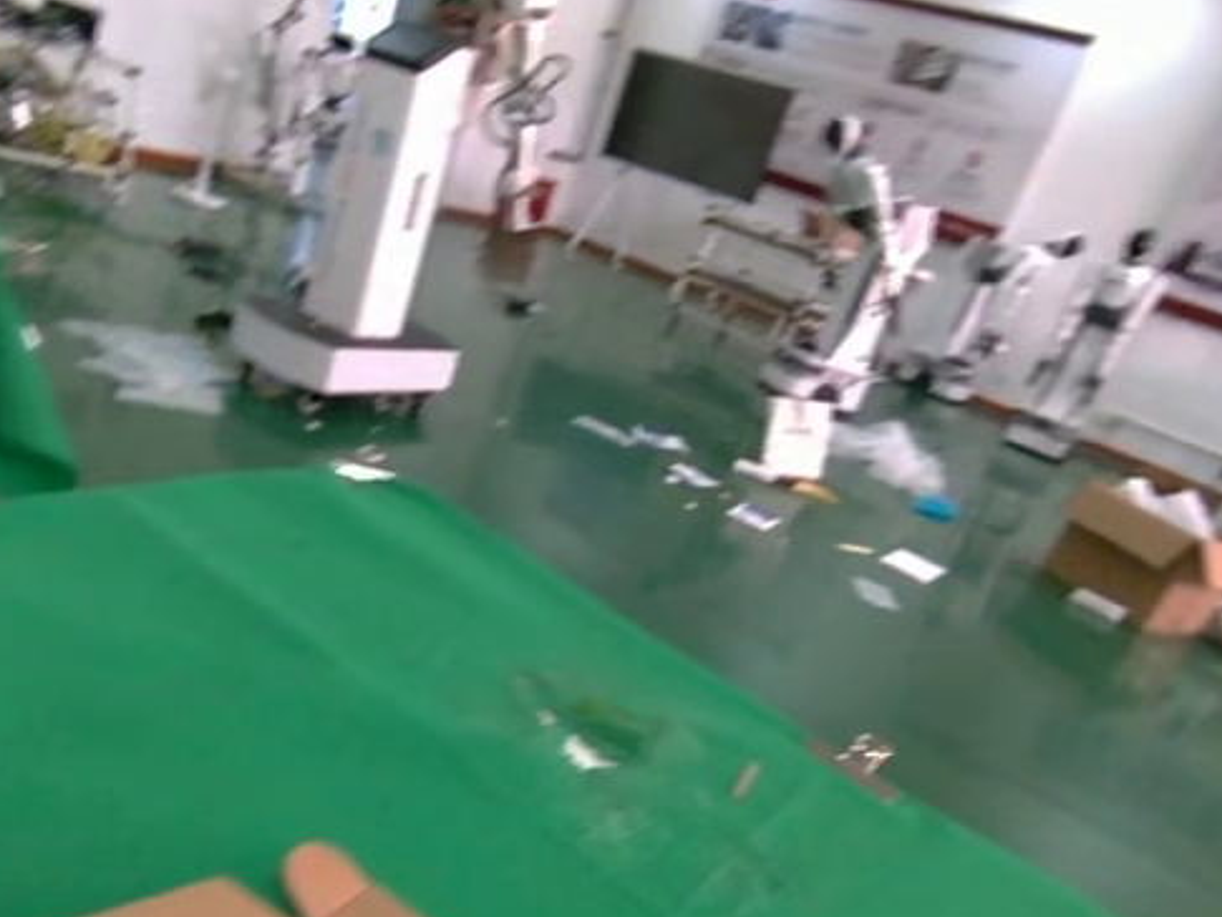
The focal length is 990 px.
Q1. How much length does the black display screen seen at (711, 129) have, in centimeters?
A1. 114.7 cm

